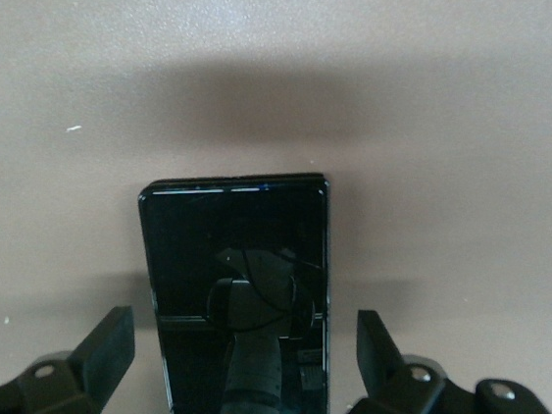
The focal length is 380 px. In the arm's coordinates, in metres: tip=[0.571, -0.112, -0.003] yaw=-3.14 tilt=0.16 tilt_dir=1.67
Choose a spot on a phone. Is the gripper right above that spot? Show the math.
Phone: at (237, 244)
Where the gripper would land: (249, 318)
Offset right in the picture ≈ -0.003 m
Offset up in the picture ≈ 0.040 m
Picture right, in the arm's axes = (cos(yaw), sin(yaw)) = (cos(-3.14), sin(-3.14)) = (-1.000, -0.002)
Picture up, in the arm's axes = (-sin(yaw), cos(yaw)) = (0.002, -1.000)
Move = offset right · picture right + offset up · picture up = -0.003 · (-1.000, -0.002) + 0.040 · (0.002, -1.000) = (0.003, -0.040) m
Goal = tip + move = (0.571, -0.112) + (0.003, -0.040) = (0.574, -0.152) m
Distance to move = √(0.003² + (-0.040)²) = 0.040 m
Lined up (within 0.02 m)? 0.040 ≥ 0.02, so no
